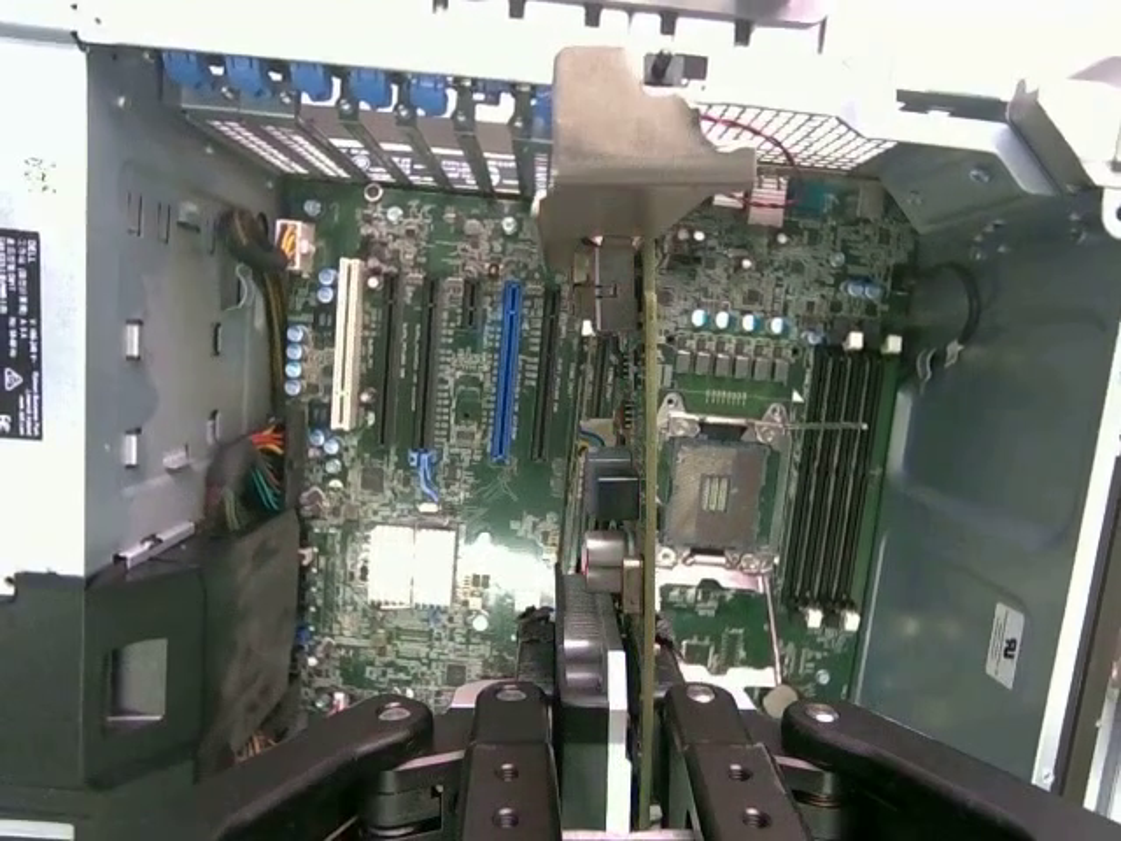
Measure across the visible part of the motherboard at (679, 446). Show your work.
Actual size ≈ 30.6 cm
Endpoints: (307, 446), (885, 446)
Size in the image = 885 - 307 = 578 px
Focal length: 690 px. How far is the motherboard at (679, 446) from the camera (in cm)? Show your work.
Depth = focal length · actual size / size in the image = 690 · 30.6 / 578 = 36.5 cm
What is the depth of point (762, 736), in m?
0.104
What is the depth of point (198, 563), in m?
0.256
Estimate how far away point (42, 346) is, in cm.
21.0
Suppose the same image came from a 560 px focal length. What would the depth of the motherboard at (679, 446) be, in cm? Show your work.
Depth = focal length · actual size / size in the image = 560 · 30.6 / 578 = 29.6 cm
